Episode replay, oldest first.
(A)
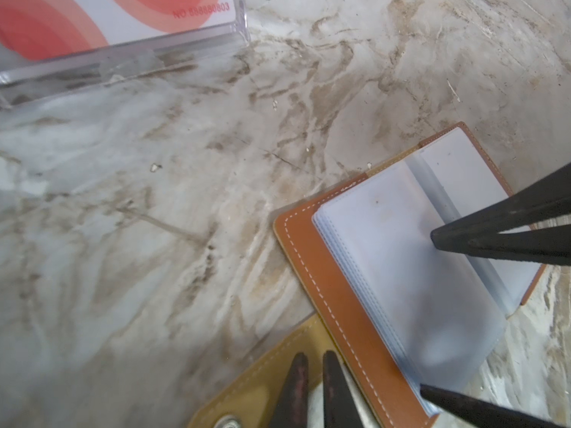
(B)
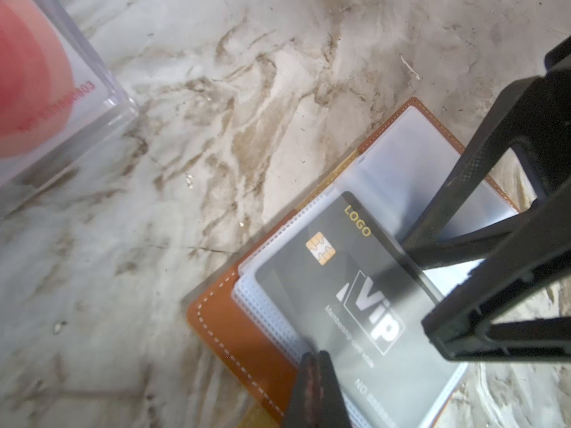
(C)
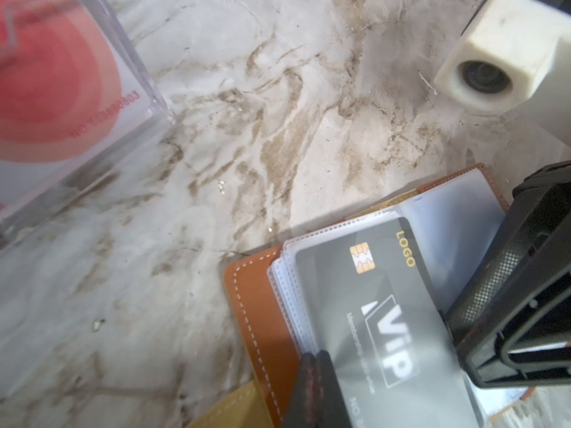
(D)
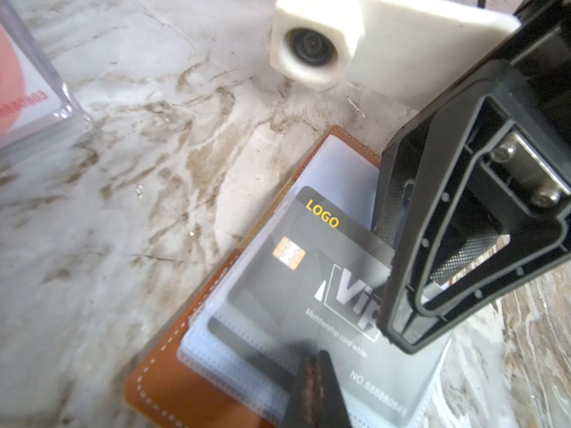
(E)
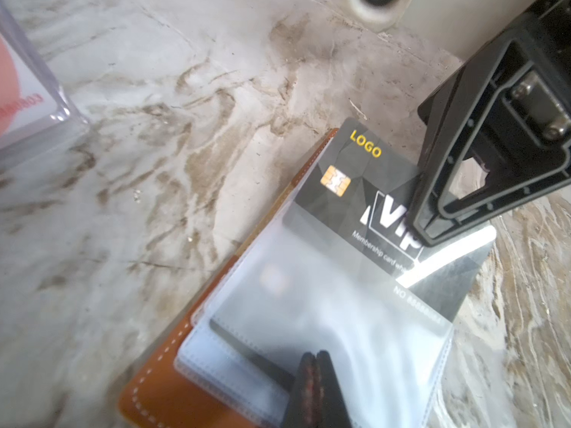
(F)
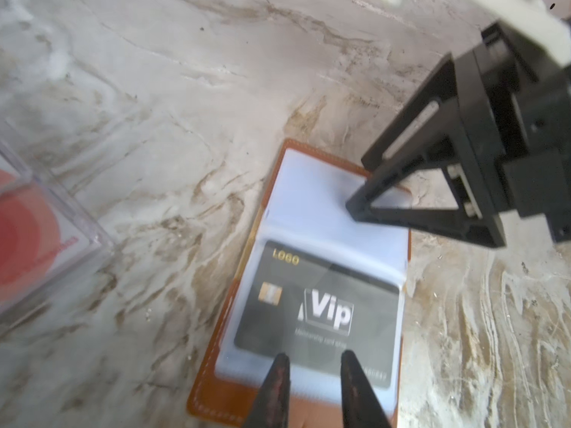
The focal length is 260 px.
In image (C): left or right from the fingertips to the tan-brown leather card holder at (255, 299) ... Left
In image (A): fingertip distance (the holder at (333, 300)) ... 1 inch
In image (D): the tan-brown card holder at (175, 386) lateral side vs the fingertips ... Left
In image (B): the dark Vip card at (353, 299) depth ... 4 inches
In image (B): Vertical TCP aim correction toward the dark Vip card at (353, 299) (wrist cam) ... Up
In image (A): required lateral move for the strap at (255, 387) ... Left
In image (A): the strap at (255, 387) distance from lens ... 4 inches
